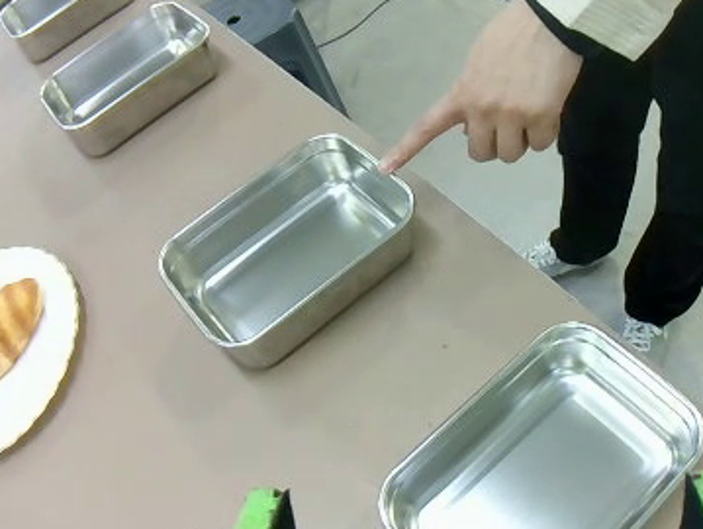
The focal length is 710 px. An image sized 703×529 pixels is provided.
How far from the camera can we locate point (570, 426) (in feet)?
1.471

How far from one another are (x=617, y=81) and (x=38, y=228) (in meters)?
0.873

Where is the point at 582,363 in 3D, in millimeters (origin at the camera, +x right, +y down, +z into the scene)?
(152, 65, 445)

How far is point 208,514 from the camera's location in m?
0.474

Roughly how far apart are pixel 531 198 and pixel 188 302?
1326mm

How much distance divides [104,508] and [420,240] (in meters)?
0.325

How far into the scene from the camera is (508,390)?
43.7cm

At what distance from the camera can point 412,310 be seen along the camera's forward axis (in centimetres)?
53.2

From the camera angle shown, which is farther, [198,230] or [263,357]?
[198,230]

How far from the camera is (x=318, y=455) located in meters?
0.482

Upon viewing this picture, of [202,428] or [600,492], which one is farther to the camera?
[202,428]

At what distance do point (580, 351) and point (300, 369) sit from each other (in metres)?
0.206

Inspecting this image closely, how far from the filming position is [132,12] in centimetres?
87.3

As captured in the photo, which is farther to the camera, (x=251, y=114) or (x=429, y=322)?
(x=251, y=114)

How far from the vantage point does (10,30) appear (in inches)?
34.02

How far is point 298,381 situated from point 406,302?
10.1 centimetres

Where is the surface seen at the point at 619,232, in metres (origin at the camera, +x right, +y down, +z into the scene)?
(0.626, -0.081, 1.575)

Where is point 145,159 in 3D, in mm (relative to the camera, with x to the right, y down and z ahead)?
(-211, -107, 697)

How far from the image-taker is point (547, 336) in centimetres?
43.6

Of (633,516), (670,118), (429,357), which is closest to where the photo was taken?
(633,516)

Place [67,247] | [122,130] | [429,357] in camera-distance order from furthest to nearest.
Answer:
[122,130]
[67,247]
[429,357]

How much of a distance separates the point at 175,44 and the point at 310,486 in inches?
21.34

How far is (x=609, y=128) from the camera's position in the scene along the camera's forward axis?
1150 mm
